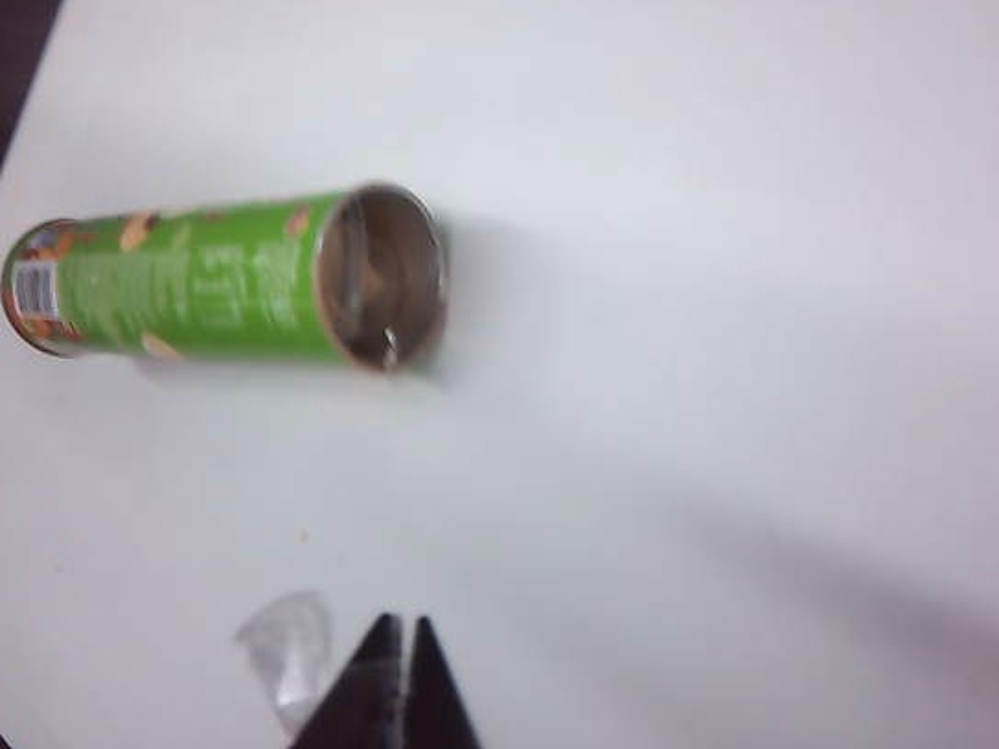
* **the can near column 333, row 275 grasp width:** 59 millimeters
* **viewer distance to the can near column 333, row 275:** 286 millimeters
